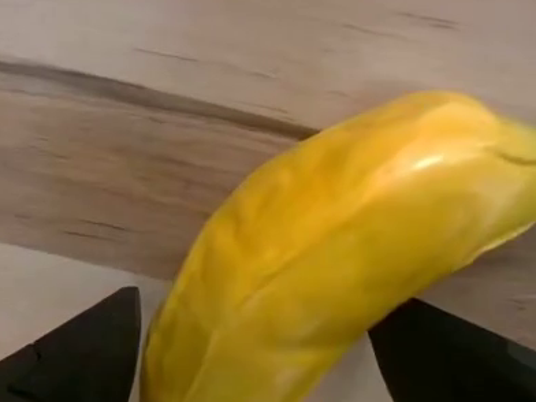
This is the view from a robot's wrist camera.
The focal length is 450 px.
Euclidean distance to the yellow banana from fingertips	1.9 inches
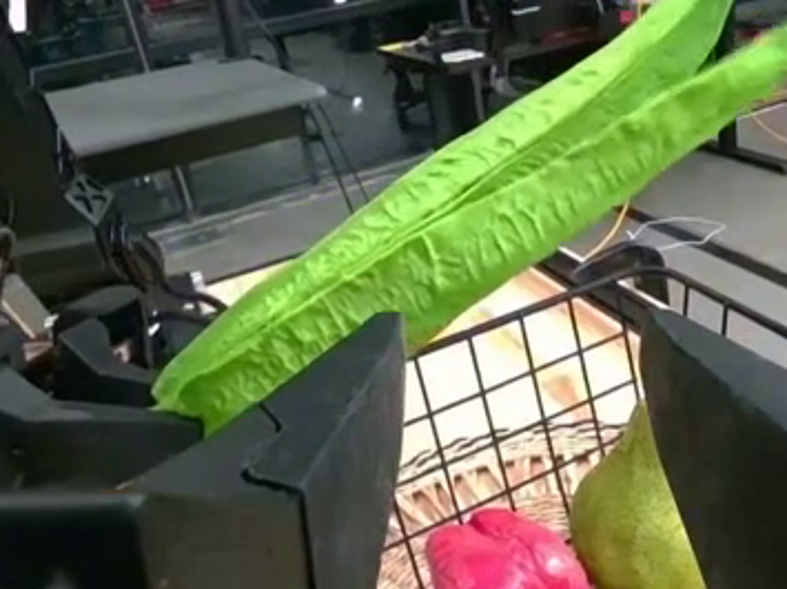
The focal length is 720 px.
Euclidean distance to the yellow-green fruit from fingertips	9.6 inches
